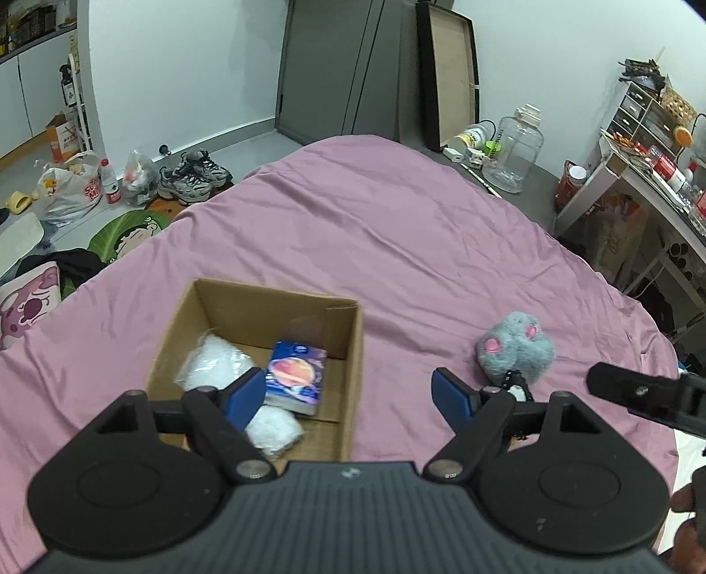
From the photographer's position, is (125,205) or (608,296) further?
(125,205)

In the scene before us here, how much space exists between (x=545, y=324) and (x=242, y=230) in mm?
441

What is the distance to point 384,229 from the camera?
468 mm

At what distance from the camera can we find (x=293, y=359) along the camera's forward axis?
291 millimetres

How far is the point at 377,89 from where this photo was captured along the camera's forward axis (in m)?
1.103

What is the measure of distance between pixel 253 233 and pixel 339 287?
0.143m

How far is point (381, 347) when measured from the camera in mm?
346

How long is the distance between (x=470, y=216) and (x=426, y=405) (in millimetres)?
352

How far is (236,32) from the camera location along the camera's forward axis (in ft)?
3.220

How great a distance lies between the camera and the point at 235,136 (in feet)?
4.525

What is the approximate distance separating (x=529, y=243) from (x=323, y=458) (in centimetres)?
48.0

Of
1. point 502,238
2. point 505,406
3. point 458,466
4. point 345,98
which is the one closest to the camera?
point 458,466

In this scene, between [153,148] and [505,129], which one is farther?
[153,148]

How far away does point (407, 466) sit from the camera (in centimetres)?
6.0

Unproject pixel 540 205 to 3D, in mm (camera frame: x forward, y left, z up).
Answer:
(698, -474, 221)

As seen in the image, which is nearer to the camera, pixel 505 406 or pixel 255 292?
pixel 505 406

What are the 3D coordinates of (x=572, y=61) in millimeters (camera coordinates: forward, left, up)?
(615, -660, 691)

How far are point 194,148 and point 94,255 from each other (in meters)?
0.669

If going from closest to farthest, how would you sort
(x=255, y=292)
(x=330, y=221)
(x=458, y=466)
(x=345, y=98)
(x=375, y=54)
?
(x=458, y=466) → (x=255, y=292) → (x=330, y=221) → (x=375, y=54) → (x=345, y=98)

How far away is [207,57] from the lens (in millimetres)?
974

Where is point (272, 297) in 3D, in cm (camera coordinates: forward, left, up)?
(27.0, 6.4, -0.3)

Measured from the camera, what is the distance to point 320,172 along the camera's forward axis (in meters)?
0.532

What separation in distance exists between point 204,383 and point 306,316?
0.350ft
